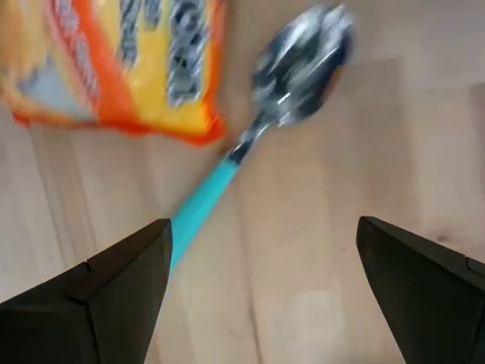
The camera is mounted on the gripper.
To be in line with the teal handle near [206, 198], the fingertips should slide 2.8cm left.
